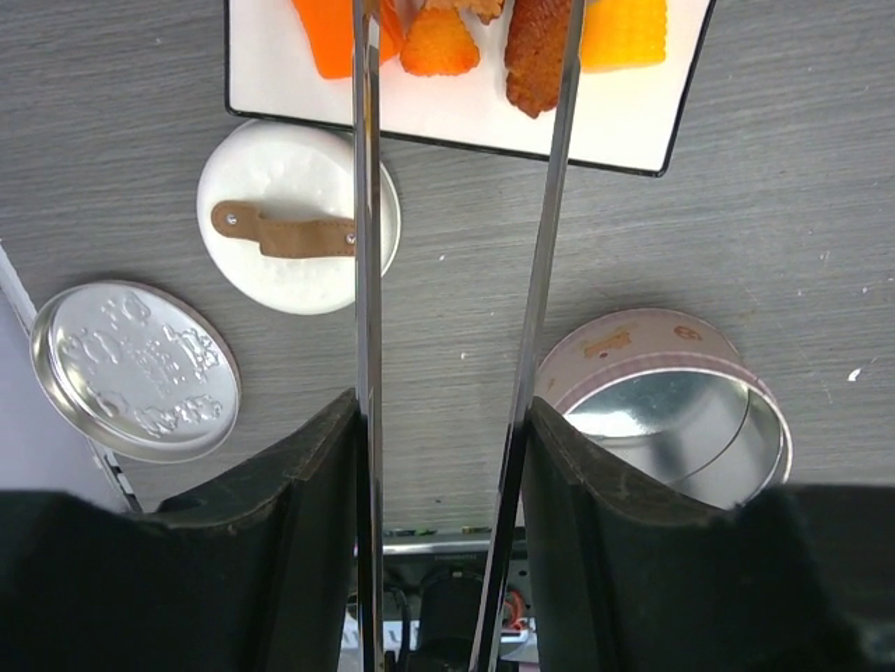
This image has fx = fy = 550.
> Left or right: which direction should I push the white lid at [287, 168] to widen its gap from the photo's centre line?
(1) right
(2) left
2
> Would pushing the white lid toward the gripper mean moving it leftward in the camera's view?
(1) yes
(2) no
2
